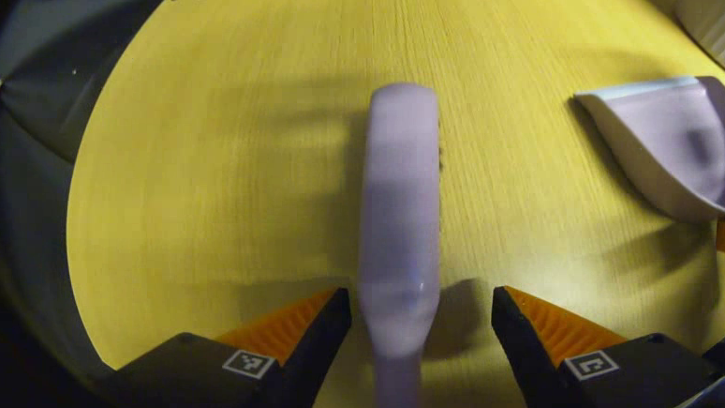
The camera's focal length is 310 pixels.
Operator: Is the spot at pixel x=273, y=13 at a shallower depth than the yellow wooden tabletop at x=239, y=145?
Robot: No.
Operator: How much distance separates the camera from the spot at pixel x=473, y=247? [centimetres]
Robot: 15.9
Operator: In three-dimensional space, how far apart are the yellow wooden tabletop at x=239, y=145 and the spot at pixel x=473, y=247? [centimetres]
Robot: 17.9
